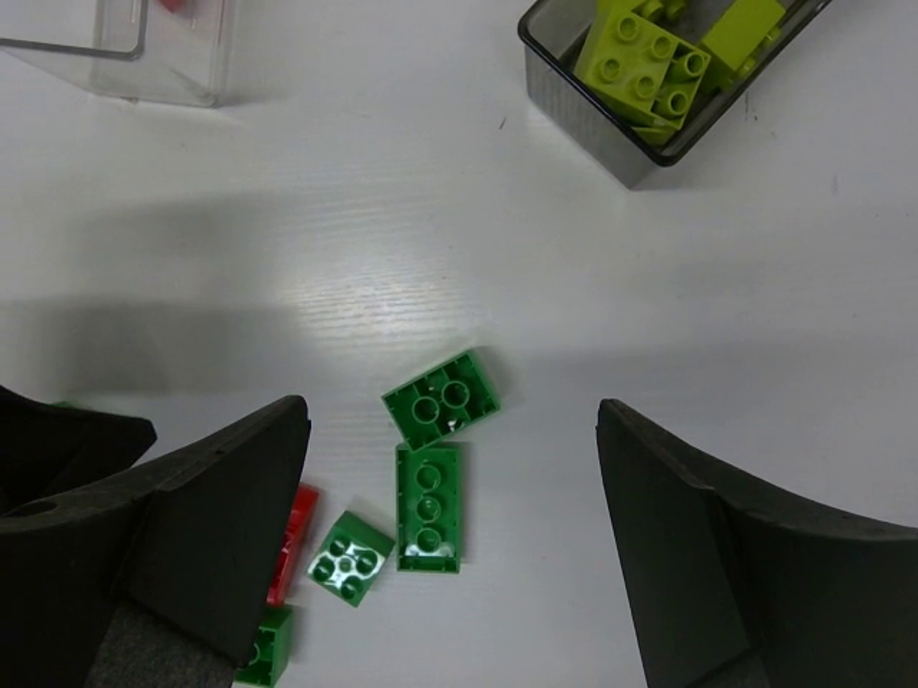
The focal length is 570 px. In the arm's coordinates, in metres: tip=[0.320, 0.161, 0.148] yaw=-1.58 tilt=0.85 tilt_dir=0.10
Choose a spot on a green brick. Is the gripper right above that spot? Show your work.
Green brick: at (451, 397)
Going straight down, the gripper lands at: (494, 369)
Error right in the image ≈ -0.018 m
Error up in the image ≈ -0.012 m
Image right, in the arm's axes = (cos(yaw), sin(yaw)) = (cos(-1.58), sin(-1.58)) = (-0.009, -1.000)
Image up, in the arm's axes = (-sin(yaw), cos(yaw)) = (1.000, -0.009)
Move = error right × image right + error up × image up = -0.018 × (-0.009, -1.000) + (-0.012) × (1.000, -0.009) = (-0.012, 0.018) m
Target = tip + move = (0.320, 0.161) + (-0.012, 0.018) = (0.308, 0.179) m
Length of the move = √((-0.012)² + 0.018²) = 0.022 m
Lined up (within 0.02 m)? 0.022 ≥ 0.02, so no
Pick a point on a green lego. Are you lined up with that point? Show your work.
Green lego: at (428, 473)
Going straight down, the gripper lands at: (494, 369)
Error right in the image ≈ -0.032 m
Error up in the image ≈ -0.051 m
Image right, in the arm's axes = (cos(yaw), sin(yaw)) = (cos(-1.58), sin(-1.58)) = (-0.009, -1.000)
Image up, in the arm's axes = (-sin(yaw), cos(yaw)) = (1.000, -0.009)
Move = error right × image right + error up × image up = -0.032 × (-0.009, -1.000) + (-0.051) × (1.000, -0.009) = (-0.051, 0.032) m
Target = tip + move = (0.320, 0.161) + (-0.051, 0.032) = (0.269, 0.193) m
Length of the move = √((-0.051)² + 0.032²) = 0.060 m
Lined up (within 0.02 m)? 0.060 ≥ 0.02, so no
